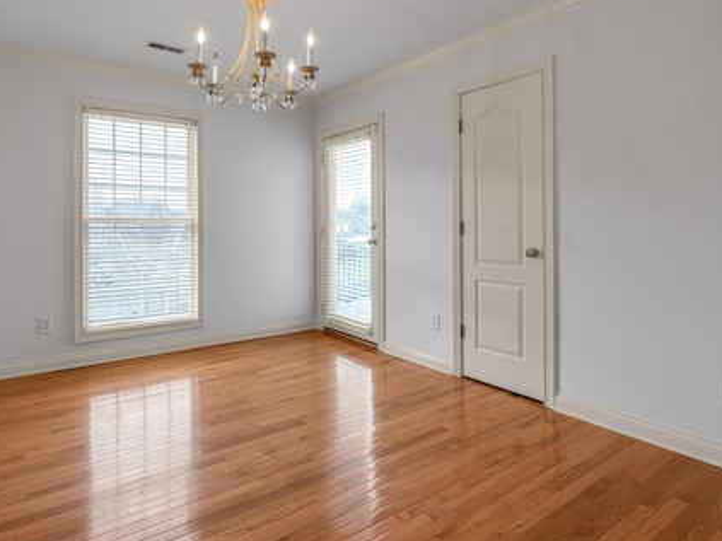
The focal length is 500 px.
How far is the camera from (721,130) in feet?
8.58

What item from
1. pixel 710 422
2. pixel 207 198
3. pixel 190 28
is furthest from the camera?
pixel 207 198

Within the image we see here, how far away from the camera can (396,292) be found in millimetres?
4590

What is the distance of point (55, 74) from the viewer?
151 inches

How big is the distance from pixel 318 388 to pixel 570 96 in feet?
8.53

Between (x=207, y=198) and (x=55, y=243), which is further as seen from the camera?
(x=207, y=198)

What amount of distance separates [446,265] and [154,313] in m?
2.67

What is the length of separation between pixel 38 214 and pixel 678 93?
14.7 ft

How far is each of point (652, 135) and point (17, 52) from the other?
14.7 ft

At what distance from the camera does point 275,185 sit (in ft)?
17.1

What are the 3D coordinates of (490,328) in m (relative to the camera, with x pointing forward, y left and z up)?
(3.78, -0.93, -0.42)

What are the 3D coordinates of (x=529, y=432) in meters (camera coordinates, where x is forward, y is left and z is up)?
(3.04, -0.96, -0.93)

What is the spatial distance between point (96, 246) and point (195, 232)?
35.3 inches

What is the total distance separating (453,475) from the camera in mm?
2500

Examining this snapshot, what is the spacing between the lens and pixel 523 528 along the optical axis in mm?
2110

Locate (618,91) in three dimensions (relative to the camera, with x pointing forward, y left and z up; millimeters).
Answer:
(2979, -1486, 1050)

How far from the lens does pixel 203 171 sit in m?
4.69

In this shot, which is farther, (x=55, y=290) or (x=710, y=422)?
(x=55, y=290)

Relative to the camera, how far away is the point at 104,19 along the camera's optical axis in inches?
125

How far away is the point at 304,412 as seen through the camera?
3.25 meters

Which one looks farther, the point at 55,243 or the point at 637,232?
the point at 55,243

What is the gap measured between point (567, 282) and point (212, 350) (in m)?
3.13

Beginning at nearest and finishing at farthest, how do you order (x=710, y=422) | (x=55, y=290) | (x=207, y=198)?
(x=710, y=422), (x=55, y=290), (x=207, y=198)
